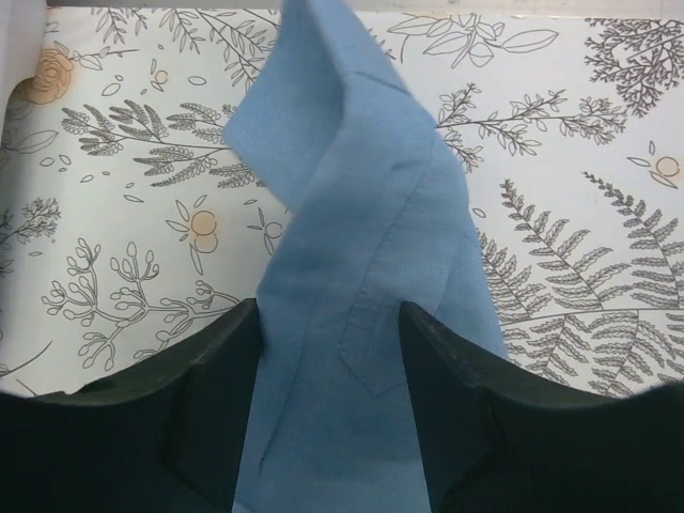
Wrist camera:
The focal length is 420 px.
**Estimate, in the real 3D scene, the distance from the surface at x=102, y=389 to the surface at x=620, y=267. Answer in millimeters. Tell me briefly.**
Roughly 161mm in a straight line.

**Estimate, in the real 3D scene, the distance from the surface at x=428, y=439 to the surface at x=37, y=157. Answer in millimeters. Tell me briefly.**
Roughly 194mm in a straight line.

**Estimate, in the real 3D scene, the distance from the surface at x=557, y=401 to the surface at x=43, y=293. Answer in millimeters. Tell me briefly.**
Roughly 192mm in a straight line.

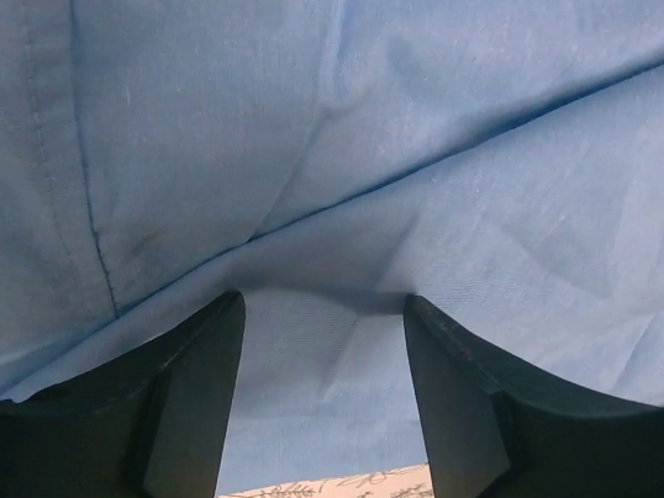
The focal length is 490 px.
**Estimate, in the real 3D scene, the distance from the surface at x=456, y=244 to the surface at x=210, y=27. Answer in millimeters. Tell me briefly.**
Roughly 87mm in a straight line.

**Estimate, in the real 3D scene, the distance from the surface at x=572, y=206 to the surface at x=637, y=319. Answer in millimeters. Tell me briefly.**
Roughly 76mm in a straight line.

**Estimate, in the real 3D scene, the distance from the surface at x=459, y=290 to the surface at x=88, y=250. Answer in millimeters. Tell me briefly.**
Roughly 107mm in a straight line.

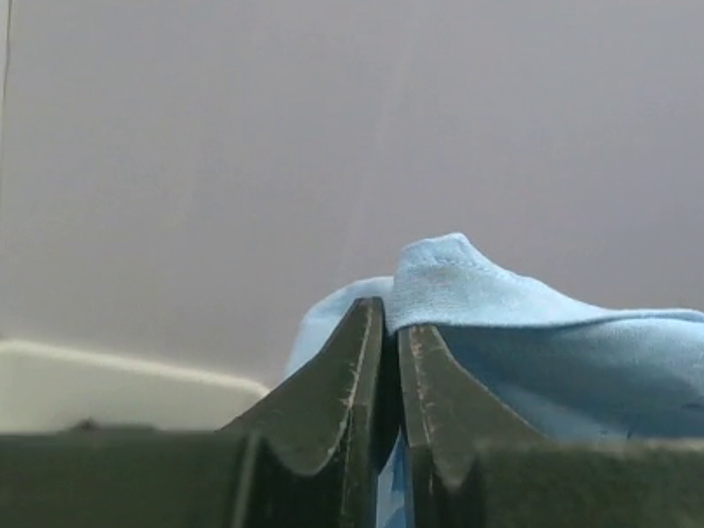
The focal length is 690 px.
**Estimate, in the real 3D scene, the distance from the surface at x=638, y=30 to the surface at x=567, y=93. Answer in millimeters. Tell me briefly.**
Roughly 96mm in a straight line.

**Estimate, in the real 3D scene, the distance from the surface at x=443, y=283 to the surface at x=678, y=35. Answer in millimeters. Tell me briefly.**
Roughly 687mm in a straight line.

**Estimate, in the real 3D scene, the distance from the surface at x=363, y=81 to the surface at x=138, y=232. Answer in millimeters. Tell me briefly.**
Roughly 303mm in a straight line.

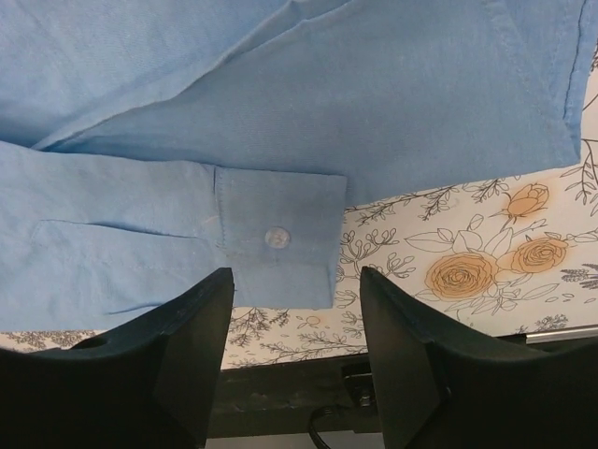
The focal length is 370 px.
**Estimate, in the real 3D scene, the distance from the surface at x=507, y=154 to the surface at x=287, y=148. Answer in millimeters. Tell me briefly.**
Roughly 88mm in a straight line.

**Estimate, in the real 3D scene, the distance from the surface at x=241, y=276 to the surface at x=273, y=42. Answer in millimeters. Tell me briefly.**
Roughly 130mm in a straight line.

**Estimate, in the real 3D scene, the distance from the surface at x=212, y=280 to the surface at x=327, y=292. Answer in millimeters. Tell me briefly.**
Roughly 110mm in a straight line.

